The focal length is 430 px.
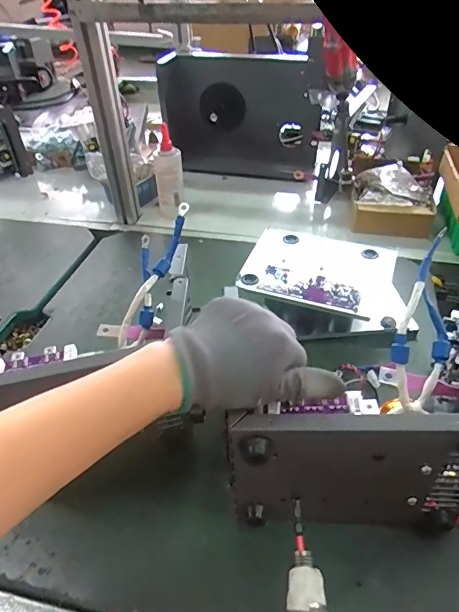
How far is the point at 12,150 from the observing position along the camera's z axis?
104.3 cm

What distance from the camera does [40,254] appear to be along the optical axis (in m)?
0.779

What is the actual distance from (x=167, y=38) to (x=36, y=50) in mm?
803

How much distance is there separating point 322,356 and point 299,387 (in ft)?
0.896

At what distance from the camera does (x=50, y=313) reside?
674 mm

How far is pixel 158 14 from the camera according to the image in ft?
2.012

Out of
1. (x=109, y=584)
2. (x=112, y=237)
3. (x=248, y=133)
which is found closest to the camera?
(x=109, y=584)

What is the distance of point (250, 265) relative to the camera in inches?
24.13

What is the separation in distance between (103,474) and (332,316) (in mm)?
342

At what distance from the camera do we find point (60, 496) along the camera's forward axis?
0.442 metres

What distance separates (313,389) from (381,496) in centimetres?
13.4

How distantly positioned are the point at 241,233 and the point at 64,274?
350mm

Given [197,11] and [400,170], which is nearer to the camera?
[197,11]

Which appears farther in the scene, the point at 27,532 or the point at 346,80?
the point at 346,80

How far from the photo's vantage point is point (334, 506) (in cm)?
39.7

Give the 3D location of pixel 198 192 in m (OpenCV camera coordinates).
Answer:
(-0.069, -0.255, 0.966)

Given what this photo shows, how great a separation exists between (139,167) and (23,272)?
33.6 centimetres

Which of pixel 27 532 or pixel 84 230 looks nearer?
pixel 27 532

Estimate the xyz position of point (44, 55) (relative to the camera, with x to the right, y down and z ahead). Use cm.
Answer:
(-71.9, -97.2, 167.4)

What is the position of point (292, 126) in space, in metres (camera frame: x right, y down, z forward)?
(0.146, -0.418, 1.005)

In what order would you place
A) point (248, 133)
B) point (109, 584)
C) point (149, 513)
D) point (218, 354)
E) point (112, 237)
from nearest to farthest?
1. point (218, 354)
2. point (109, 584)
3. point (149, 513)
4. point (112, 237)
5. point (248, 133)

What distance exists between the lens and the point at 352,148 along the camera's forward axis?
36.55 inches

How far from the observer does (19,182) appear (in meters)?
1.067
